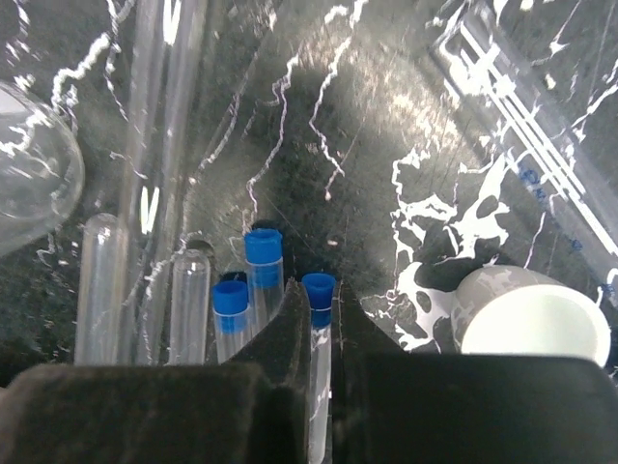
Prompt: Check whether the distance from the camera to the spot at 31,116 is below 7.6 cm. Return JSON.
Response: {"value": false}

Prompt: Tell me the distance from the viewpoint to the spot at 2,285. (Unit: cm) Return JSON.
Response: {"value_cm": 16.2}

Prompt: Say which is more distant from the camera: the spot at 324,256 or the spot at 597,346. Return JSON.
Response: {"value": "spot at 324,256"}

Prompt: Determine the distance from the spot at 2,285 to the spot at 590,124. (Unit: cm) Return JSON.
Response: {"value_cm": 22.2}

